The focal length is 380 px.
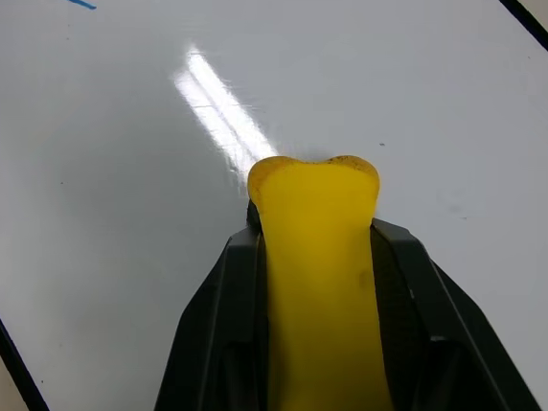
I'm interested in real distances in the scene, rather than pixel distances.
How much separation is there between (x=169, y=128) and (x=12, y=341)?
81mm

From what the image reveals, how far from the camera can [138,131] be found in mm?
130

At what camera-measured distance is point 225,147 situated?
0.427 ft

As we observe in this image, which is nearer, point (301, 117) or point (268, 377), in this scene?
point (268, 377)

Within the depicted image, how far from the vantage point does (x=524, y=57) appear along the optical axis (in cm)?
13.7

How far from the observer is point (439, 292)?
0.223 feet

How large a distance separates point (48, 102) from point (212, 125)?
0.058 meters

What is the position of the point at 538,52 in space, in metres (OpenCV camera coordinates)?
(0.099, -0.057, 0.138)

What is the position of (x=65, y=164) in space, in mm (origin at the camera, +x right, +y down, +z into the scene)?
(-70, -14, 127)

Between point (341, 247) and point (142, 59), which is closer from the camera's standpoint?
point (341, 247)

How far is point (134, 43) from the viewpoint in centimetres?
13.6

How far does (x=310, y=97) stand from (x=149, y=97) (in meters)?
0.057

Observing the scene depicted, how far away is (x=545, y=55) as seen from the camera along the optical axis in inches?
5.42

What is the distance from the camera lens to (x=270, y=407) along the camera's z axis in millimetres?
79

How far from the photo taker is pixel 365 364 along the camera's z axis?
0.267ft

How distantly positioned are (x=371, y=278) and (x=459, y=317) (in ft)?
0.088

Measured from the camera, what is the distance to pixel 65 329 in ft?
0.376

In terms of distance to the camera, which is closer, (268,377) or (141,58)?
(268,377)

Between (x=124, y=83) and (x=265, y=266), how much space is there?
0.089 m

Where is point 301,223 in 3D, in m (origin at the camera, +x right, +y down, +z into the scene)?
(0.007, 0.004, 0.092)
